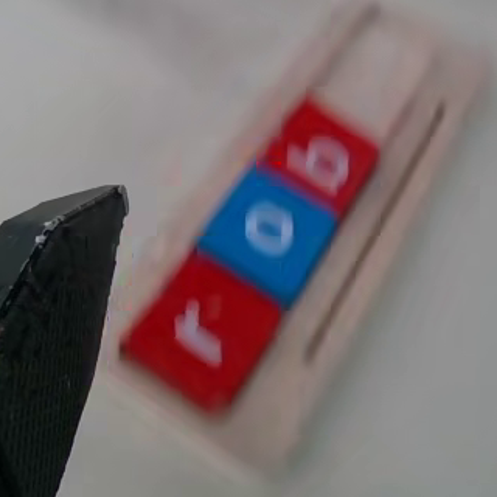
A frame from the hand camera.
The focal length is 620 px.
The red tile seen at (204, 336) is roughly 31 millimetres across.
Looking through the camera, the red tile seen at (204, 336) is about 162 millimetres away.
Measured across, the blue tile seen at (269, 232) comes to 32 millimetres.
